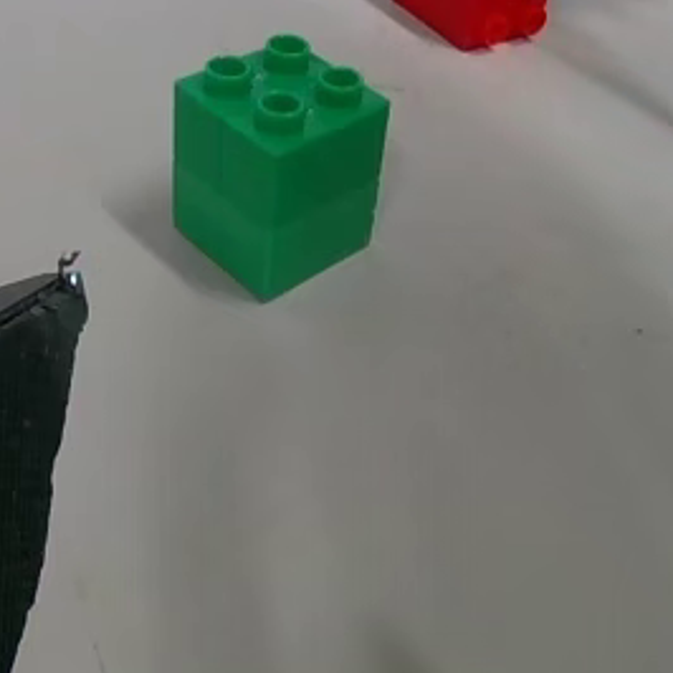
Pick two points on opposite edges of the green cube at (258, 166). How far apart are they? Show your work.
Real size ≈ 4.2 cm
Opposite edges: (173, 166), (380, 166)
Size in the image = 380 − 173 = 207 px
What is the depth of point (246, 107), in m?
0.190
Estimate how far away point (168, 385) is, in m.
0.182
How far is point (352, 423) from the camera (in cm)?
18.0
